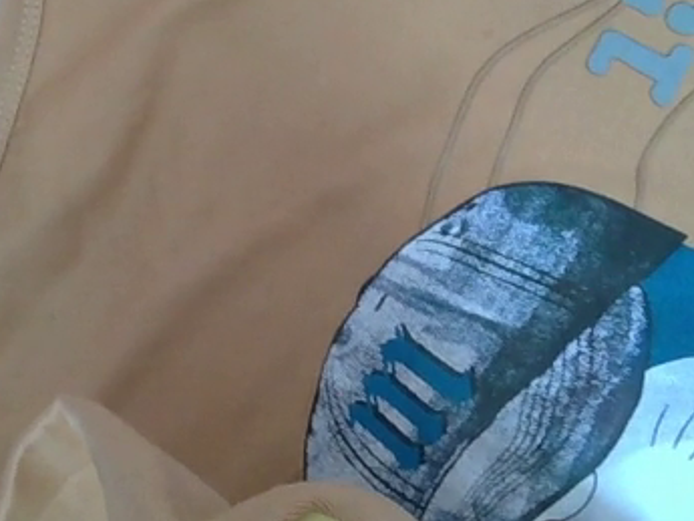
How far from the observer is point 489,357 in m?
0.244

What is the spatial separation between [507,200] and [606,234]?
1.22 inches

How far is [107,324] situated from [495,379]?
118mm

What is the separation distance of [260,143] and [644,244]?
4.62 inches

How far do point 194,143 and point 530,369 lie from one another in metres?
0.121

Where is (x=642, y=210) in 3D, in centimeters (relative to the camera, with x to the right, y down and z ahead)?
(8.7, -1.5, 24.5)

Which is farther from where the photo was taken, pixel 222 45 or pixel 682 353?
pixel 682 353

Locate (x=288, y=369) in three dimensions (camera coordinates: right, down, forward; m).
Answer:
(-0.018, 0.033, 0.238)

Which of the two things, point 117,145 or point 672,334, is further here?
point 672,334

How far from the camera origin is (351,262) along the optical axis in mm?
238

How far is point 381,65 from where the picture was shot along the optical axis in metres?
0.233

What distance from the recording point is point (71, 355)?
0.759 ft

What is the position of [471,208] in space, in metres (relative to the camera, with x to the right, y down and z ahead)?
(0.036, -0.015, 0.240)

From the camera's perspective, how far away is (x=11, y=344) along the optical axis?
229 millimetres

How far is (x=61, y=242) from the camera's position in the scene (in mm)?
228

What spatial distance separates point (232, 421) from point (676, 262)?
14.1 cm

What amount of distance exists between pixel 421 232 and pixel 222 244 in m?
0.059

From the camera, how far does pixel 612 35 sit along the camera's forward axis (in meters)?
0.239

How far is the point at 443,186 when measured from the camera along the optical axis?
238 millimetres

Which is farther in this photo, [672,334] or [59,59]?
[672,334]

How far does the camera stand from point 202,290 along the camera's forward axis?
9.19 inches
